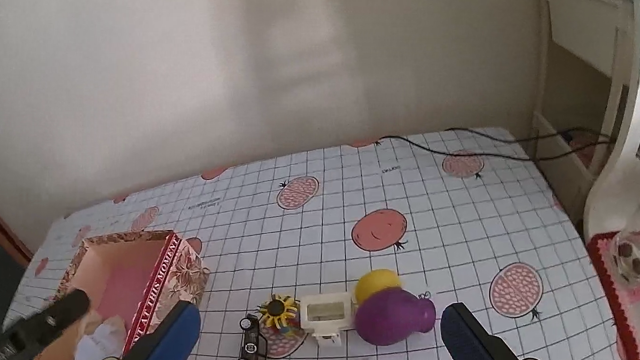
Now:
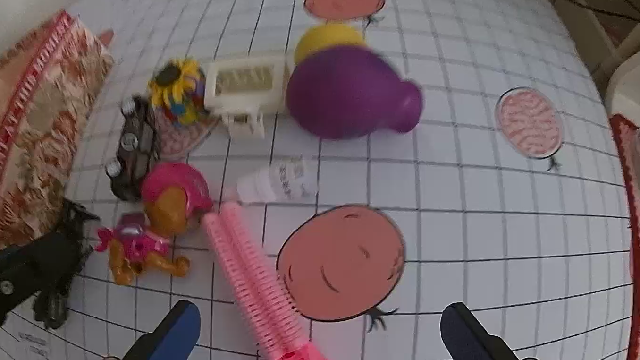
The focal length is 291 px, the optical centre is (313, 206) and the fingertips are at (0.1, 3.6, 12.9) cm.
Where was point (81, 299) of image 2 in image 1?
out of view
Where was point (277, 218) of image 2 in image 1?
out of view
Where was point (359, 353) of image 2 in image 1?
out of view
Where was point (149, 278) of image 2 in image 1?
out of view
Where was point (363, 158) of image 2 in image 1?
[404, 351]
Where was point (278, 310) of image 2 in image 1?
out of view
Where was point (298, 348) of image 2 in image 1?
out of view
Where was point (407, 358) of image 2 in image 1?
out of view
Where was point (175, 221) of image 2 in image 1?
out of view
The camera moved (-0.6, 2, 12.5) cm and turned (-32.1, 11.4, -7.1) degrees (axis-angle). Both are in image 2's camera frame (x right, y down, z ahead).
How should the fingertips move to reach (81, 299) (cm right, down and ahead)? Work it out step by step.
In image 1: out of view, so can't triangulate
Depth by eye: about 20.3 cm
Right of the camera: about -22.5 cm
Down from the camera: about 9.0 cm
Offset = (right, down, depth) - fingertips = (-22.5, 9.0, 20.3) - (0.1, 3.6, 12.9) = (-22.6, 5.4, 7.4) cm
Between the fingers? no
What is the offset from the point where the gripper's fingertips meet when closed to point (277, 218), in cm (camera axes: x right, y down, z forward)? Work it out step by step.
In image 1: out of view, so can't triangulate
Depth by eye: about 17.6 cm
Right of the camera = (x - centre x) * depth / focal length = (277 - 313) * 17.6 / 291 = -2.2 cm
Down from the camera = (y - centre y) * depth / focal length = (218 - 206) * 17.6 / 291 = 0.7 cm
Offset = (right, down, depth) - fingertips = (-2.2, 0.7, 17.6) - (0.1, 3.6, 12.9) = (-2.3, -2.9, 4.7) cm
Between the fingers? no
